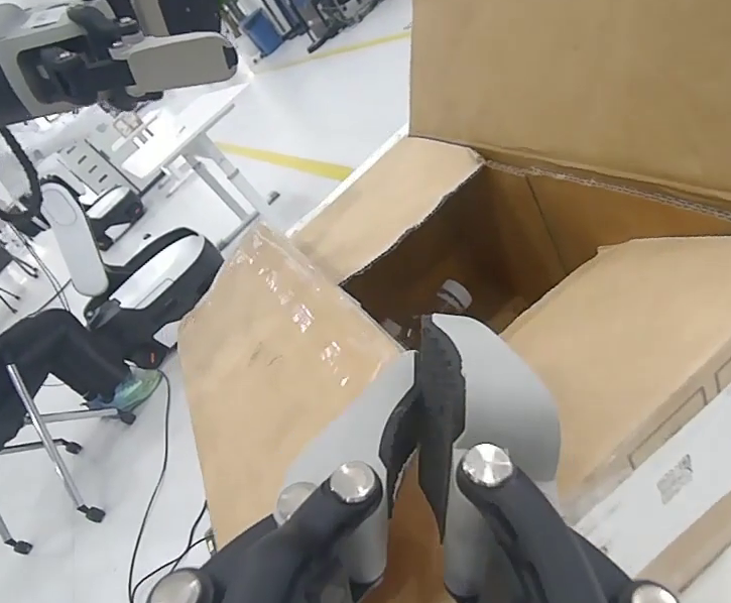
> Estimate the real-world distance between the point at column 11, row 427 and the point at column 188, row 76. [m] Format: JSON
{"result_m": 1.991}
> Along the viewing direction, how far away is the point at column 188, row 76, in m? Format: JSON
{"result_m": 0.254}
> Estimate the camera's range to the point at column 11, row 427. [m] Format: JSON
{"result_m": 1.776}
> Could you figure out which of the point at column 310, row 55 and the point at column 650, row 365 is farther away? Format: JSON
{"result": "point at column 310, row 55"}
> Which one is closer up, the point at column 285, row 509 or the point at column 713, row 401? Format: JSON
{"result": "point at column 285, row 509"}
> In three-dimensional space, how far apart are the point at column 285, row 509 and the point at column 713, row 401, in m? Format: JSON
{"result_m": 0.141}
